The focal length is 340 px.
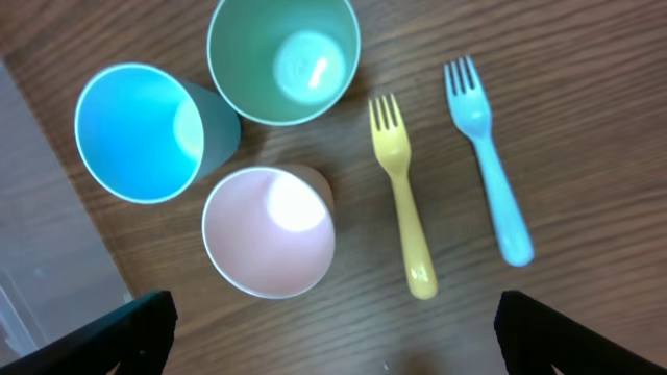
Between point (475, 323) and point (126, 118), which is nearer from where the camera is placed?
point (126, 118)

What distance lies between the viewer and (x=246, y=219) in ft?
0.76

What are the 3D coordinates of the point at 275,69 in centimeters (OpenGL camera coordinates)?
(-4.0, 8.6, -24.8)

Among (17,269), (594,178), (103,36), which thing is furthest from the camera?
(17,269)

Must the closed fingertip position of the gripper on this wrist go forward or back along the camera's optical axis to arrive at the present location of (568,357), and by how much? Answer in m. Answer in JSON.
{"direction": "back", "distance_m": 0.028}

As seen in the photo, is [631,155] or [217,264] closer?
[217,264]

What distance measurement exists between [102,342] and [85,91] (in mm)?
166

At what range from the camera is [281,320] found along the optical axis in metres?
0.29

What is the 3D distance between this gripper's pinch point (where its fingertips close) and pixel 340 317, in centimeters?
20.7

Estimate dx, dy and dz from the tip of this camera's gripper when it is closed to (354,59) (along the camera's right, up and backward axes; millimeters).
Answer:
(12, 98, -74)

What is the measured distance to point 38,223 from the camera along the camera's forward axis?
11.90 inches

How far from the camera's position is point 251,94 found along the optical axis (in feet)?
0.67

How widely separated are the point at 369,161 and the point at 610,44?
0.18m

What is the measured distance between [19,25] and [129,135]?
155mm

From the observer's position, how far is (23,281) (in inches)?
12.54

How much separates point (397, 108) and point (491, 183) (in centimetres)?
8.6

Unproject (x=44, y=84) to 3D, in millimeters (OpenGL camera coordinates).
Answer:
(-235, 83, -274)

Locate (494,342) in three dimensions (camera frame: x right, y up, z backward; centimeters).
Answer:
(13.5, -12.8, -27.5)

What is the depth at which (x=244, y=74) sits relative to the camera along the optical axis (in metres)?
0.21

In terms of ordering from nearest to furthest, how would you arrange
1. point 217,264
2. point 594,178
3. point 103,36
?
point 217,264 → point 594,178 → point 103,36

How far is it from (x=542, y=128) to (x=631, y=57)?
0.07 m

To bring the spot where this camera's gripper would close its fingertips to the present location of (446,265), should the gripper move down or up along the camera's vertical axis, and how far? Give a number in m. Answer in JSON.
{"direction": "down", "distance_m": 0.027}

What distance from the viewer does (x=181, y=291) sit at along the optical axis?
0.986 feet

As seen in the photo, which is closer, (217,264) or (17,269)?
(217,264)

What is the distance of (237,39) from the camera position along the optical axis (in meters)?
0.19

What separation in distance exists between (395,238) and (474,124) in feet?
0.34

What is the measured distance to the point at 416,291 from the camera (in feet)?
0.87
